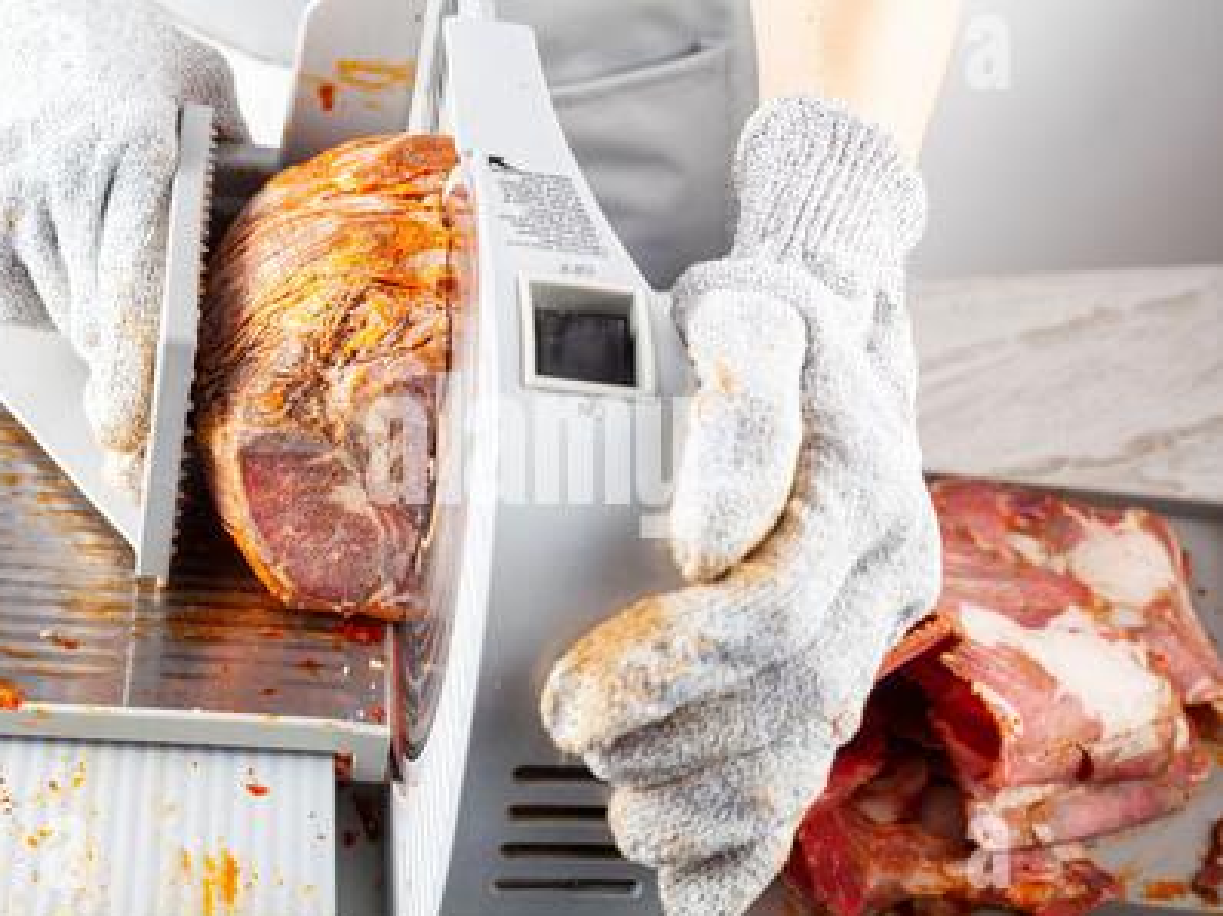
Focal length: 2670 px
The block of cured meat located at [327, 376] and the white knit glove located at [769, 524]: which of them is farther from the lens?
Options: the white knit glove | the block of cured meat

the block of cured meat

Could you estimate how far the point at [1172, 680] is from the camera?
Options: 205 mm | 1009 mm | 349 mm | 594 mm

1009 mm

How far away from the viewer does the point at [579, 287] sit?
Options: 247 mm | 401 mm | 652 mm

652 mm

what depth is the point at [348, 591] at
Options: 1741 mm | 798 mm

798 mm

